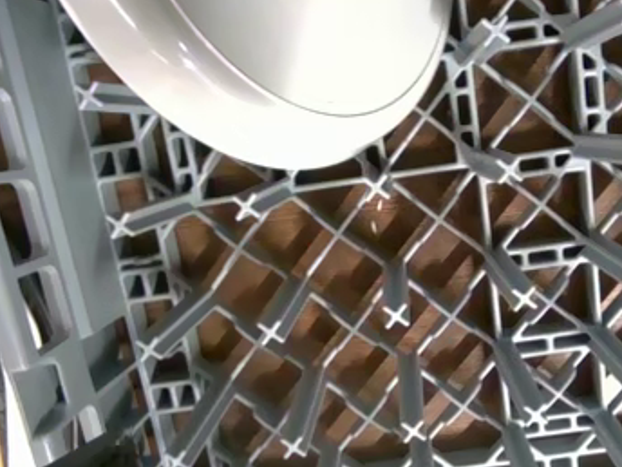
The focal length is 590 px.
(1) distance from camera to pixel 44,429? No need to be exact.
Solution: 27cm.
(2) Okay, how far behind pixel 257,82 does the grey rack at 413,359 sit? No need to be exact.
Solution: 14cm.
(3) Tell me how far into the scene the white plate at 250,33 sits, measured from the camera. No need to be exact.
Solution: 18cm.
